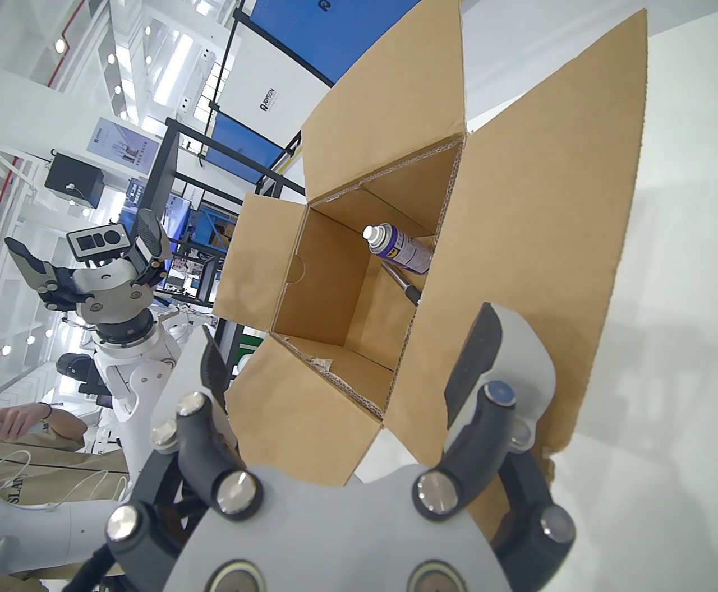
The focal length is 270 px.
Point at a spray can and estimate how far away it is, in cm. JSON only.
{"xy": [387, 241], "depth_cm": 34.9}
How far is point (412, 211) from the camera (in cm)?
36.2
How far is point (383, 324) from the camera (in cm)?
46.4
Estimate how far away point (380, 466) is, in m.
0.401
